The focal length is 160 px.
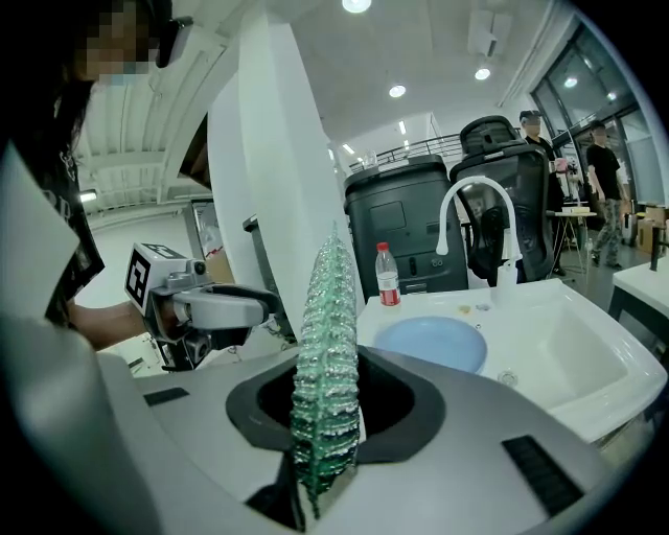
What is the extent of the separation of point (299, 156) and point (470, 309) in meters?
0.669

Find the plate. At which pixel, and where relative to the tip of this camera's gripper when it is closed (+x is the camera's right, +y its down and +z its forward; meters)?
[431,344], offset (0.241, 0.136, 0.228)

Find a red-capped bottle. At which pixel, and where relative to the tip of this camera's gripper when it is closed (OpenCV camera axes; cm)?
(388,273), offset (15.9, -3.8, 34.3)

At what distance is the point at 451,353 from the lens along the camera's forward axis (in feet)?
0.929

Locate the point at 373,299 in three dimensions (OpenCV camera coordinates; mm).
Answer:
(141, 119, 583)

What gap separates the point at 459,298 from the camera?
1.401 ft

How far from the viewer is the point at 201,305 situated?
120 mm

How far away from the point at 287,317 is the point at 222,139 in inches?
61.88

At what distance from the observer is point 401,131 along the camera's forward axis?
4.268 metres

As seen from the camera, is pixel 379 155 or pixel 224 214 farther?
pixel 379 155

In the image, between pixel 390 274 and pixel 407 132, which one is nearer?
pixel 390 274

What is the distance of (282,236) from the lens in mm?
461

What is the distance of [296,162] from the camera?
1.232ft

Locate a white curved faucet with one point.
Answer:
(513,223)

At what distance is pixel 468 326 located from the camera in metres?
0.309

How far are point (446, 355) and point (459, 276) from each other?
54.1 cm

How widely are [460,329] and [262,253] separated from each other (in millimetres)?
1115

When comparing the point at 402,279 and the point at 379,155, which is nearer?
the point at 402,279

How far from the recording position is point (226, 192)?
1041 millimetres

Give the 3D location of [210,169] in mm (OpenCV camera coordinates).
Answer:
(-1065, -833, 994)
